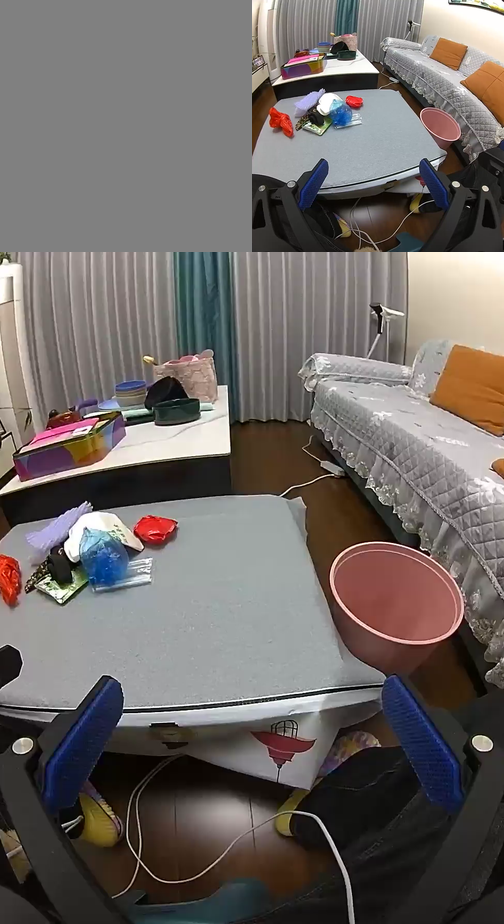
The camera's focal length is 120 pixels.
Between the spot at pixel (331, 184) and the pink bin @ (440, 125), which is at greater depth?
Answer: The pink bin @ (440, 125)
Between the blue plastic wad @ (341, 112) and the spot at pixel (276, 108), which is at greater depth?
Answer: The spot at pixel (276, 108)
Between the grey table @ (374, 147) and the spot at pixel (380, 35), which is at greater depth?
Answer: The spot at pixel (380, 35)
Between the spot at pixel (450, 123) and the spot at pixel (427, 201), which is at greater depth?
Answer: The spot at pixel (450, 123)
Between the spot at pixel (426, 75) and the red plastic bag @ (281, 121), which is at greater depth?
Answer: The spot at pixel (426, 75)
